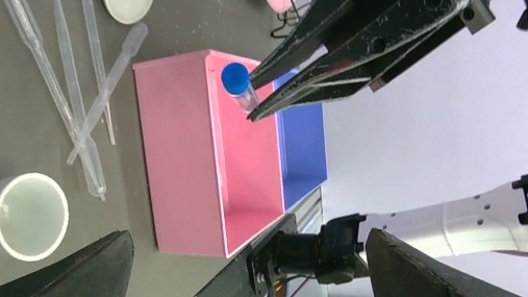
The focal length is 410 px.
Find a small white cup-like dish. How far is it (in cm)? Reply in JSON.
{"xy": [16, 217], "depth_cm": 22.9}
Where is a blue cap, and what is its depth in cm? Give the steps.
Location: (235, 81)
Edge pixels: (235, 63), (235, 95)
Span in pixels = 95 − 63 = 32 px
Real span ≈ 1.4 cm
Depth = focal length × real span / span in pixels = 410 × 1.4 / 32 = 17.9 cm
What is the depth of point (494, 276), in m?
0.819
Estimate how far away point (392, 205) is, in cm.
86.6
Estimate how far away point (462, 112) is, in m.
0.761
